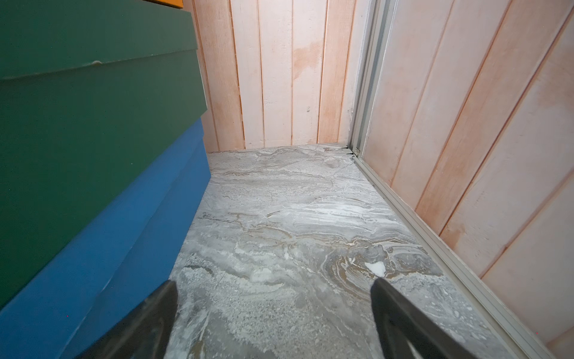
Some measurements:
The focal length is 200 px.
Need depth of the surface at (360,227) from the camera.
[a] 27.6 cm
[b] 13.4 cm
[a] 27.6 cm
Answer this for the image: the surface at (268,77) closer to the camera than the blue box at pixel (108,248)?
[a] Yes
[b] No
[b] No
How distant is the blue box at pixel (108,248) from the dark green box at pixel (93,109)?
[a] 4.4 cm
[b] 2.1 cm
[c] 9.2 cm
[c] 9.2 cm
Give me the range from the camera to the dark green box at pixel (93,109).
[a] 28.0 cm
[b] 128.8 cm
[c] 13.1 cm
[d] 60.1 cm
[c] 13.1 cm
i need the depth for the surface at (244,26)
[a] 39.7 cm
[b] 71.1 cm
[a] 39.7 cm
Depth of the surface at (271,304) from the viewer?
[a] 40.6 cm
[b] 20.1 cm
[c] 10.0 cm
[b] 20.1 cm
